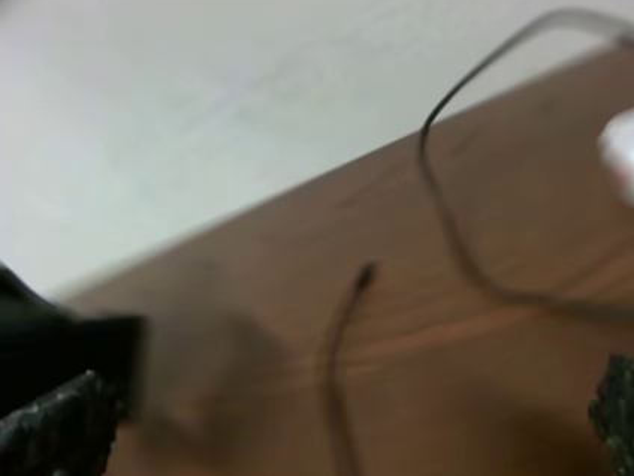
Prompt: For this image, determine the depth of the spot at (103, 238).
Response: 74.2 centimeters.

Prompt: Report the point-to-point distance between the spot at (458, 400) and the spot at (486, 5).
Response: Roughly 42.2 centimeters in a straight line.

Prompt: Check whether the distance from the camera to the spot at (392, 219) exceeds 100 centimeters. Reply YES or NO.
Response: NO

Prompt: camera-to-spot at (486, 5) minus camera-to-spot at (458, 400)?
Response: It's 22.9 centimeters deeper.

Prompt: If I'm looking through this camera, how far away is the spot at (458, 256)?
Response: It's 37.0 centimeters away.

Prompt: Depth of the spot at (308, 162) from the viewer?
Response: It's roughly 63.0 centimeters from the lens.

Prompt: Let me know the depth of the spot at (99, 77).
Response: Around 60.2 centimeters.

Prompt: Distance from the spot at (103, 238) to the spot at (392, 219)?
Response: Just about 48.2 centimeters.

